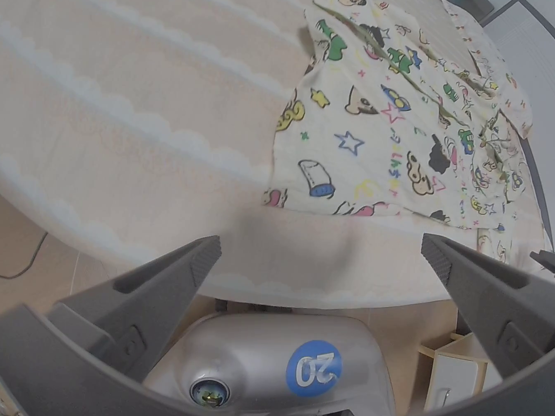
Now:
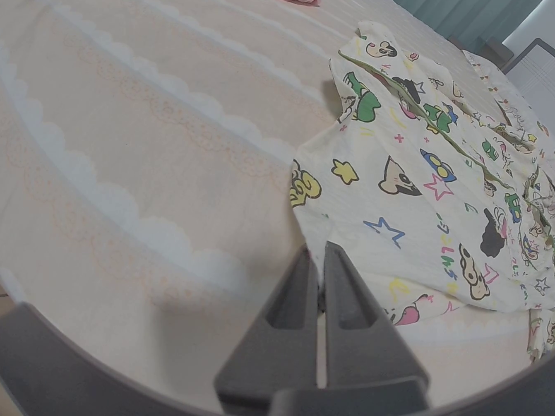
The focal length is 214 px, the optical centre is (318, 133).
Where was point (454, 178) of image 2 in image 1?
[409, 108]
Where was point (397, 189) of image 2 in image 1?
[358, 110]
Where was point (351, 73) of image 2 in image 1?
[322, 21]
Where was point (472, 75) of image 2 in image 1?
[447, 24]
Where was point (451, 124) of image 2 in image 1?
[412, 66]
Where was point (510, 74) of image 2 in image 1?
[488, 27]
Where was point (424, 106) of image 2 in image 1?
[388, 49]
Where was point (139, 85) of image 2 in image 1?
[151, 39]
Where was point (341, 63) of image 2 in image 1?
[314, 12]
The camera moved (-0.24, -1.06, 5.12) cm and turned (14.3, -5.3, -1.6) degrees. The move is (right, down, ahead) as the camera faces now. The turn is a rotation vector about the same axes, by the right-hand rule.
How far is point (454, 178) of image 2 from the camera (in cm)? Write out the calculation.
Same point in image 1: (409, 108)
Lens distortion: too large to triangulate
Depth ≈ 18.3 cm
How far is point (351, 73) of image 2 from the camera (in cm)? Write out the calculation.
Same point in image 1: (322, 21)
Lens distortion: too large to triangulate
Depth ≈ 18.9 cm
